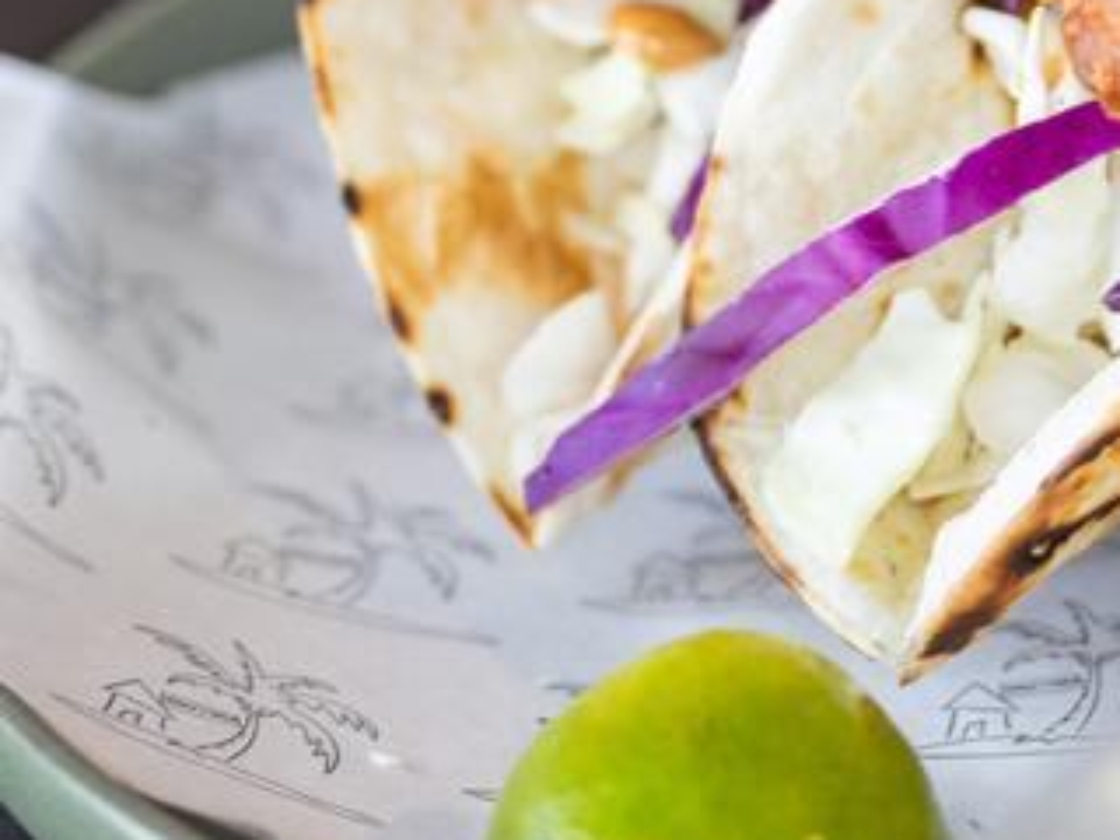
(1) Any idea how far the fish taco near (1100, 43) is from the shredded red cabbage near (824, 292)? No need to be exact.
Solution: Somewhere around 2 inches.
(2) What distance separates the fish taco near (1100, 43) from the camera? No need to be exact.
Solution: It's about 25 inches away.
